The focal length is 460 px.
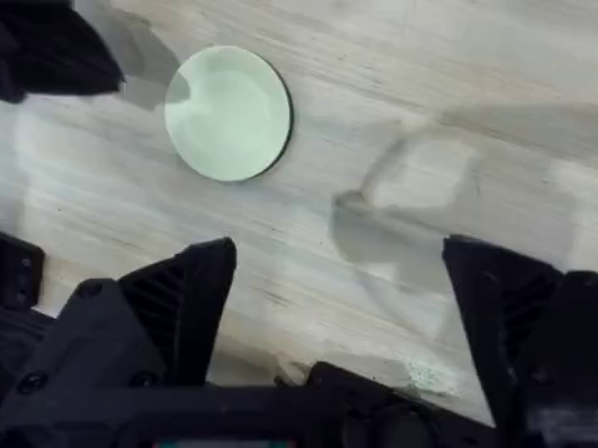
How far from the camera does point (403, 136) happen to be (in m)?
0.371

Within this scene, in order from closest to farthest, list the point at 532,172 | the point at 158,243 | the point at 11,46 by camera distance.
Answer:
the point at 11,46 < the point at 532,172 < the point at 158,243

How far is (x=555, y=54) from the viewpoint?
32.9 cm

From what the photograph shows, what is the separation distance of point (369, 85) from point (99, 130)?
25.7 cm

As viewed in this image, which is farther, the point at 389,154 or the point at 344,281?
the point at 344,281

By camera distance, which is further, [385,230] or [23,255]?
[23,255]

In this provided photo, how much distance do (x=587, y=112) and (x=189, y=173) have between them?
0.337 meters

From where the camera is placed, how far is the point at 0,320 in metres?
1.755

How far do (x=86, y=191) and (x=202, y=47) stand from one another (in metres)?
0.182

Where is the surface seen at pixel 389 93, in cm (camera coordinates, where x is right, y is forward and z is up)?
(7.4, 36.7, 10.7)

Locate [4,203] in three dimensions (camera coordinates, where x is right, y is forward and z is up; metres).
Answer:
(-0.299, 0.490, 0.021)

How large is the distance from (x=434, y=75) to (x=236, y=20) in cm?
17.3

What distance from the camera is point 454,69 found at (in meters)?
0.350

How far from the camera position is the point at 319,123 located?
0.387 meters

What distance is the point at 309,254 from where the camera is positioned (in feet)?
1.358

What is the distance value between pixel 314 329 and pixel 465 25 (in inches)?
11.43

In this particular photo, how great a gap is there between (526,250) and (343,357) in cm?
19.0

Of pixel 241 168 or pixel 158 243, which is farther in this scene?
pixel 158 243

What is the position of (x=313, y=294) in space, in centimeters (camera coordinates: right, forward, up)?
(1.4, 42.1, -6.5)

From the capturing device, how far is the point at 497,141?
0.352 meters

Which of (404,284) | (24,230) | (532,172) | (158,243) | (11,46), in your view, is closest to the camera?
(11,46)

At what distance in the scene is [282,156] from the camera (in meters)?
0.402

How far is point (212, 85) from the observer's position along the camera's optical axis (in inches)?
15.86
